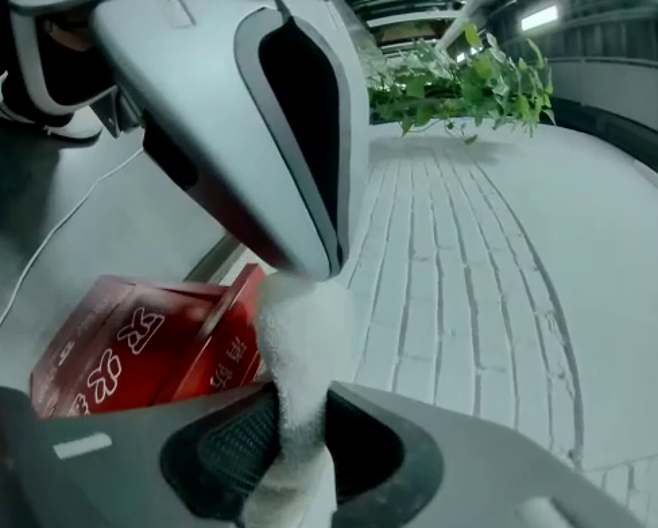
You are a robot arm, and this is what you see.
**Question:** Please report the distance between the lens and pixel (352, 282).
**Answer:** 18.2 inches

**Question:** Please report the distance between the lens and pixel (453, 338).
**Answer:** 12.1 inches

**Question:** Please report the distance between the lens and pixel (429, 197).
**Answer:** 26.2 inches

